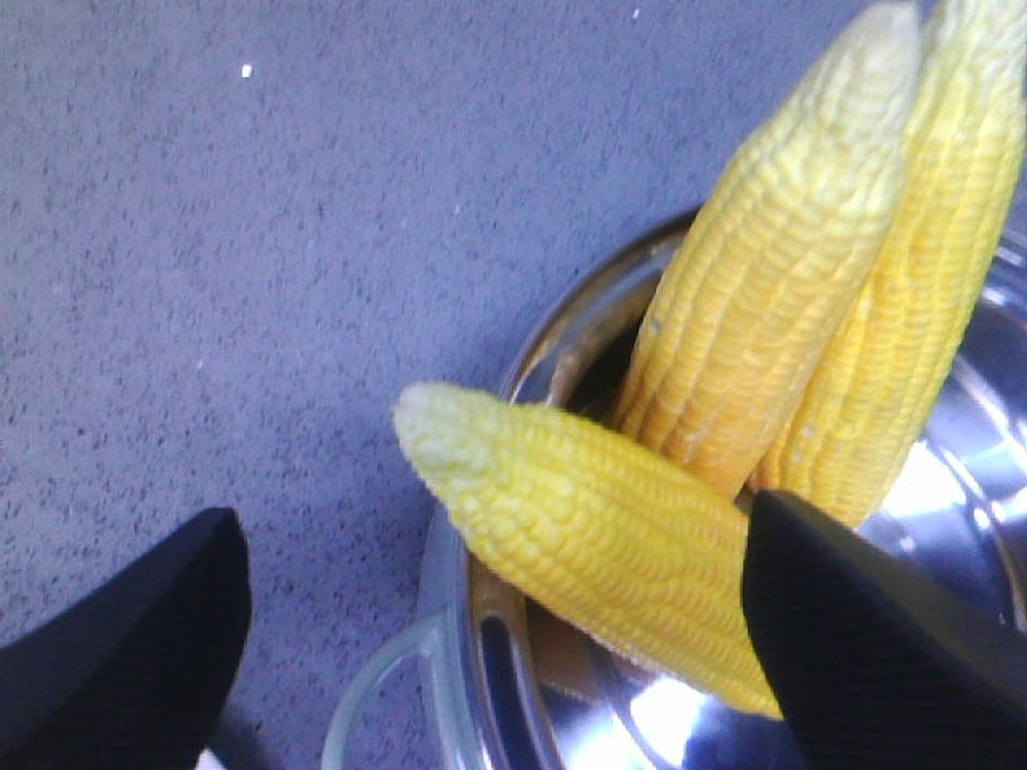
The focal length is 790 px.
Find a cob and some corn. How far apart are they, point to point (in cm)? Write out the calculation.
Cob: at (761, 281), depth ≈ 18.8 cm
Corn: at (568, 509), depth ≈ 17.0 cm
Gap across the image ≈ 6.9 cm
Depth gap = 18.8 − 17.0 = 1.8 cm
Total distance = √(gap across the image² + depth gap²) = √(6.9² + 1.8²) = 7.1 cm
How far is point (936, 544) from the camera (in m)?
0.309
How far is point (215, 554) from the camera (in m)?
0.106
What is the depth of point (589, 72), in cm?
44.4
